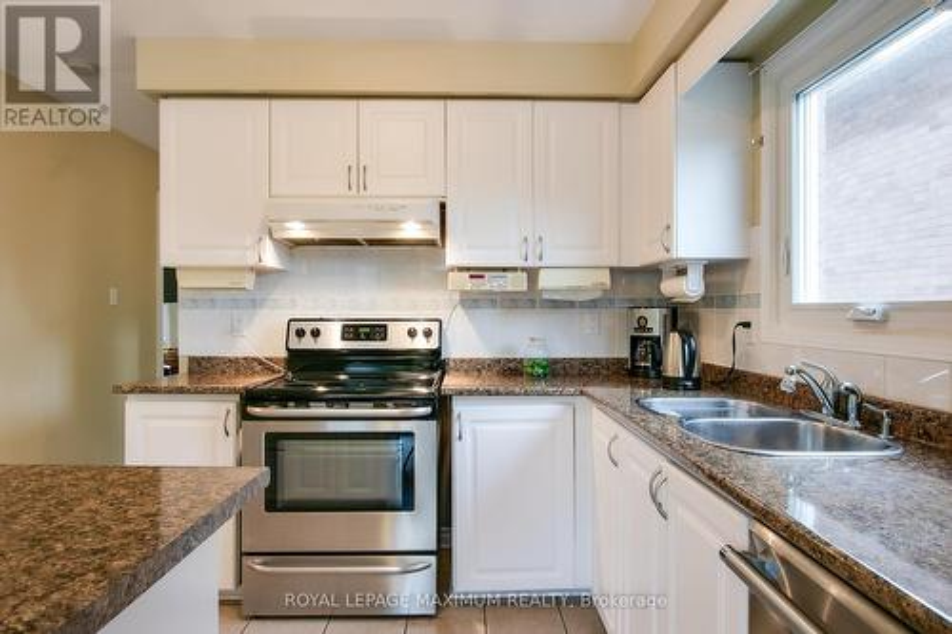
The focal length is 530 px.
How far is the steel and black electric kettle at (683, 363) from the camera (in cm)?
210.4
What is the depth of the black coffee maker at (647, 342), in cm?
245.1
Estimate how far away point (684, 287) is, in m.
2.154
